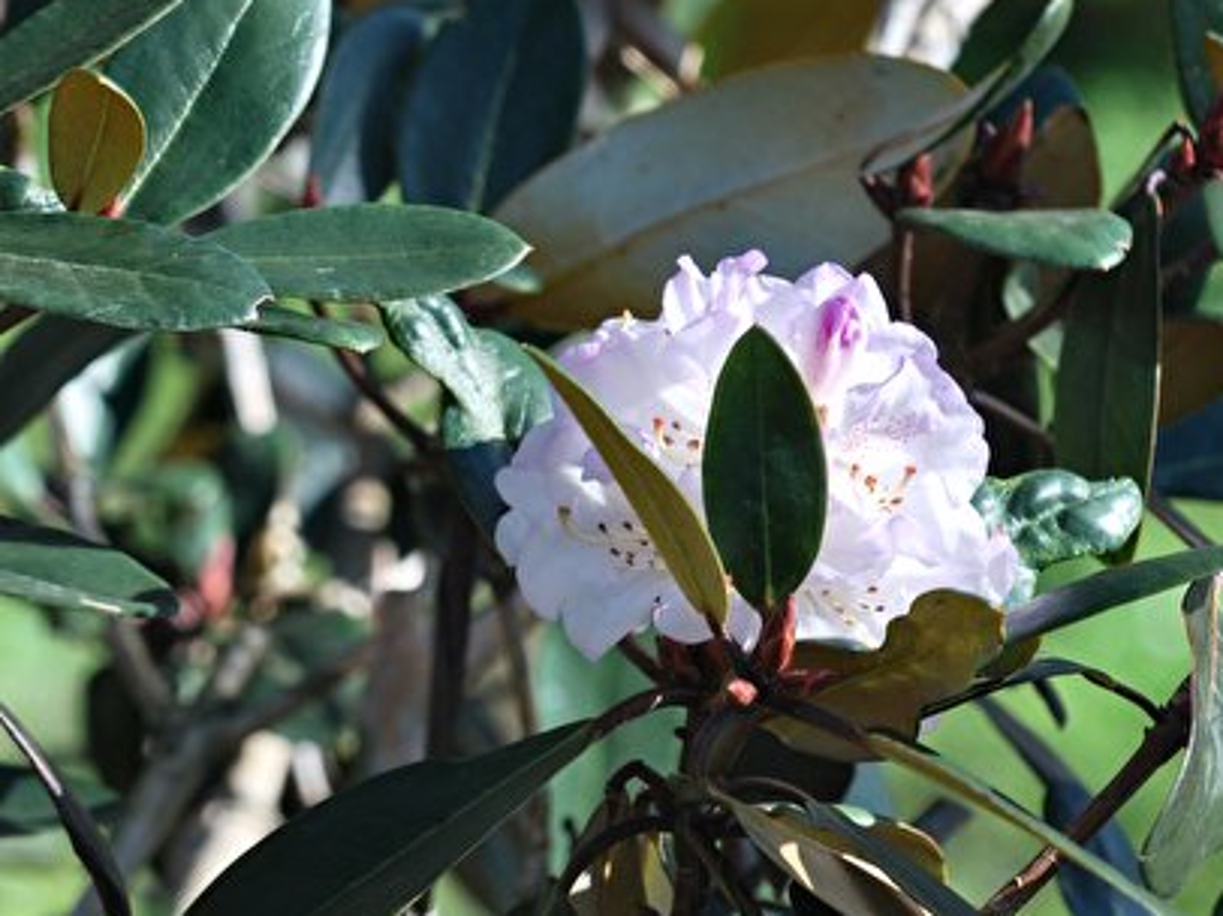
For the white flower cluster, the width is 9 cm.
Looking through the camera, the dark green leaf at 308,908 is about 73 cm away.
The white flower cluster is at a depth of 73 cm.
